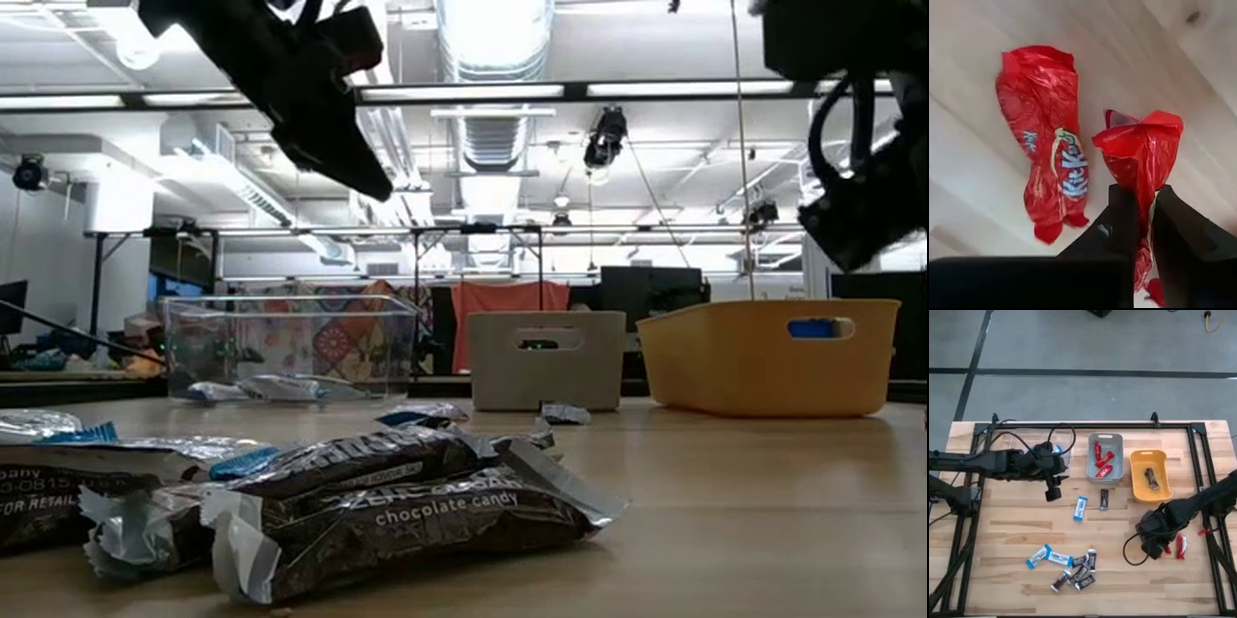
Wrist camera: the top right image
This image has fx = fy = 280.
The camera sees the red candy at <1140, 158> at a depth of 91 millimeters.
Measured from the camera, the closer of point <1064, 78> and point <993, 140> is point <1064, 78>.
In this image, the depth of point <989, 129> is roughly 132 millimeters.
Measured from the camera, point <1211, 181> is 121 millimeters away.
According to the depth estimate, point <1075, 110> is 107 millimeters from the camera.
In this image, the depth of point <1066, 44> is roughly 105 millimeters.
